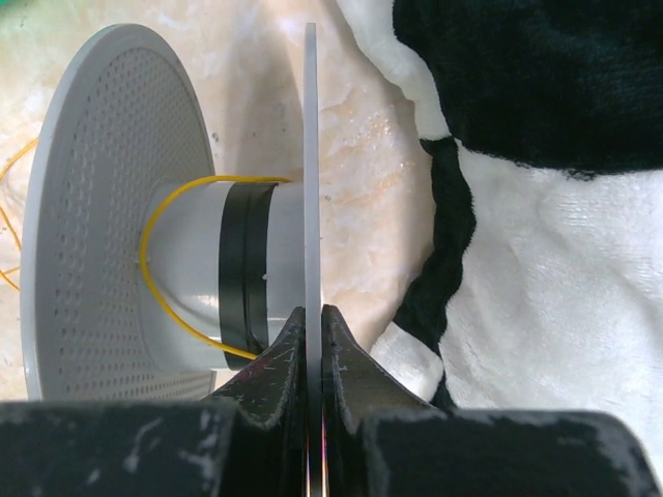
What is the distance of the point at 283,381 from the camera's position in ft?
0.276

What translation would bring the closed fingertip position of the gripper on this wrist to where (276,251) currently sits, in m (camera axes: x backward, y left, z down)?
(-0.011, 0.015, -0.021)

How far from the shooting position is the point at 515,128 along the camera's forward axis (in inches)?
6.33

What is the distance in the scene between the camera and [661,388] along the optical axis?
0.509 ft

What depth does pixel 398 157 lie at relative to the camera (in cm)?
29.5

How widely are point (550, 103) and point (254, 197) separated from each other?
106mm

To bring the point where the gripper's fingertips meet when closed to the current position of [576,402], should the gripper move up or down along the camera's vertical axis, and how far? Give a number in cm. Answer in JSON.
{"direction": "down", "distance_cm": 3.9}

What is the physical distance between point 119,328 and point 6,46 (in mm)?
244

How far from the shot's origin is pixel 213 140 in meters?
0.293

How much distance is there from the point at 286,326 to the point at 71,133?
3.09 inches

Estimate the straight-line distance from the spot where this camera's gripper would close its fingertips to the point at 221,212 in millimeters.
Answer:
54

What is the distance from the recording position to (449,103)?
20.5cm

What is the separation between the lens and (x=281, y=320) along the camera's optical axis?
0.527 ft

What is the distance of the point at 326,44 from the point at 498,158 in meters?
0.152

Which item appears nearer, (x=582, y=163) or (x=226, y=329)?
(x=582, y=163)

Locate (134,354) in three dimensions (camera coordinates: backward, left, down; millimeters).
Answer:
(-155, 69, 37)

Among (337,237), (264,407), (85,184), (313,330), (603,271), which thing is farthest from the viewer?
(337,237)

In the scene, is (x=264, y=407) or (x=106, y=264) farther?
(x=106, y=264)

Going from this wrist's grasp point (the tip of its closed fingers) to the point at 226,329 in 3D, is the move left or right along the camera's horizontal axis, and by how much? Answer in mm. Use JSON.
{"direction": "left", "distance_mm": 34}

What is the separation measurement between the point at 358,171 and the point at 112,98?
0.180 m

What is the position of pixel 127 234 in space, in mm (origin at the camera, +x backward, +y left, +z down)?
(-152, 69, -5)

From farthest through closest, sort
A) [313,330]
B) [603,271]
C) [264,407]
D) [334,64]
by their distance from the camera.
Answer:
[334,64] > [603,271] > [313,330] > [264,407]

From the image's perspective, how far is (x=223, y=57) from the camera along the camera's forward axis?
28.0 cm

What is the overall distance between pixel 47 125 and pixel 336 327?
0.091 m

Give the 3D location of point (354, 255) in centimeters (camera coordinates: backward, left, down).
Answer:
(-31.4, -1.6, 0.5)

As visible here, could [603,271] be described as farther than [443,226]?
No

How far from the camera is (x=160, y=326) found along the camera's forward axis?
16.5cm
